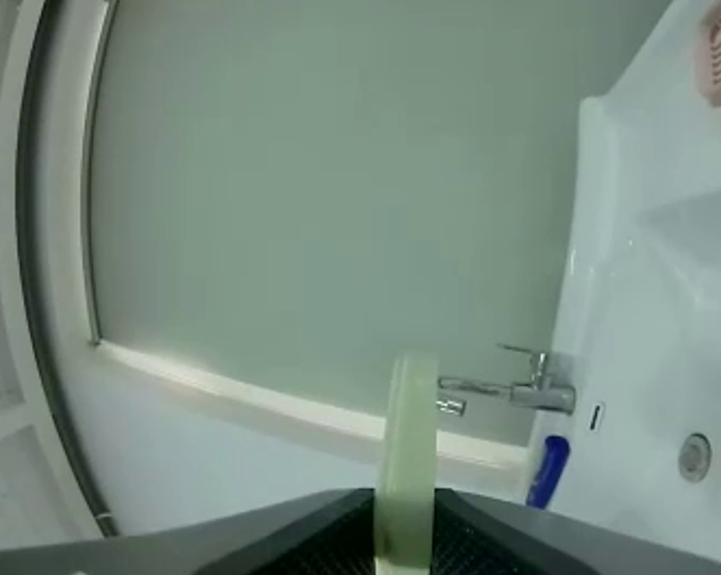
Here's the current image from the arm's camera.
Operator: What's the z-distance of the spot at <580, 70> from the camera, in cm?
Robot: 56.2 cm
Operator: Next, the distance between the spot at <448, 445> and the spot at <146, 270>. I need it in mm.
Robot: 1168 mm
